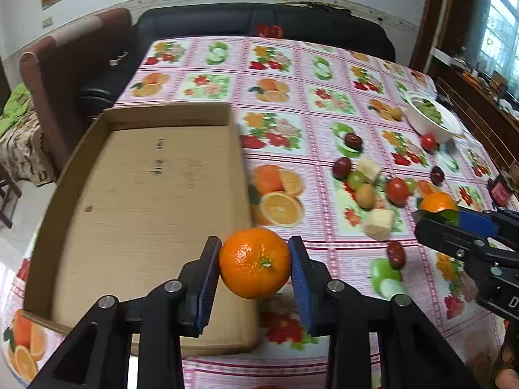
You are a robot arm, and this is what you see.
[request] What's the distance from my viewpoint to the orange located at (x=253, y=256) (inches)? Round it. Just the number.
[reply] 4
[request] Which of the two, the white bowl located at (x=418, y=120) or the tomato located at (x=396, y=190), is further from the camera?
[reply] white bowl
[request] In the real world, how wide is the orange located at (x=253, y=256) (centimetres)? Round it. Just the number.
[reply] 3
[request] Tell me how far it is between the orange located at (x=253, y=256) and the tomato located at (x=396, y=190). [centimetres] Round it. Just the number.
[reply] 23
